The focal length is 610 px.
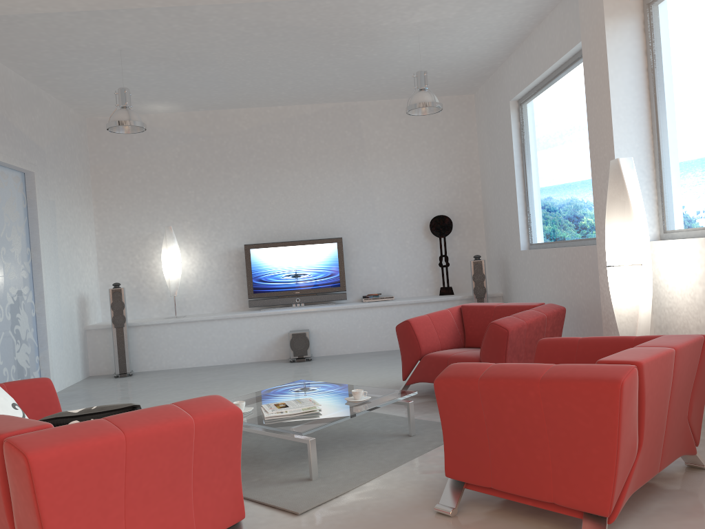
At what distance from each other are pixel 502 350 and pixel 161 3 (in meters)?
3.71

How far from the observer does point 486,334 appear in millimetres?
4698

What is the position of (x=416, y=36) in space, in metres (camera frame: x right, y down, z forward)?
(0.66, -2.37, 6.33)

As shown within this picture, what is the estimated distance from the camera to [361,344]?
814 cm

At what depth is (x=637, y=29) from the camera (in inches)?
179

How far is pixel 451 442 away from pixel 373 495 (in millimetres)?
550

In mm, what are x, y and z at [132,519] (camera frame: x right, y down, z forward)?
(-803, 929, 2229)

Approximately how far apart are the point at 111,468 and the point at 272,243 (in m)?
6.37

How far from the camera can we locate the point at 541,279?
6.76m

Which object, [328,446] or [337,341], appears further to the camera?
[337,341]

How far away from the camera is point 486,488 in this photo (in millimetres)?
2838

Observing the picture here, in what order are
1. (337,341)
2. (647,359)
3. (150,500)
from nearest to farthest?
1. (150,500)
2. (647,359)
3. (337,341)

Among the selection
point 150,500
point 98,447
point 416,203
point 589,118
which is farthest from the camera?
point 416,203

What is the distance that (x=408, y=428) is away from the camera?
435cm

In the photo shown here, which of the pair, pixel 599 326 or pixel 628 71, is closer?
pixel 628 71

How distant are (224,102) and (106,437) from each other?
6819mm

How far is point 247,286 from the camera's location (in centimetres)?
840

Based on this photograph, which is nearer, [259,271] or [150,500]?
[150,500]

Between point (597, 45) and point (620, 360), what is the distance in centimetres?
312

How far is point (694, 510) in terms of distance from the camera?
2.72 meters

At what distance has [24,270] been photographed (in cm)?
655

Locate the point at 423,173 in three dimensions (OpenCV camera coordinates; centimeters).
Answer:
(102, -130, 880)

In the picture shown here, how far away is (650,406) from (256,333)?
6067 millimetres
